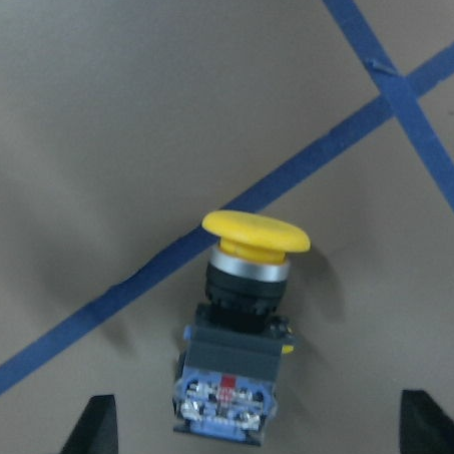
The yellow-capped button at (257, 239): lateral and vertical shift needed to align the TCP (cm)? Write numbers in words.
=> right: zero centimetres, up: six centimetres
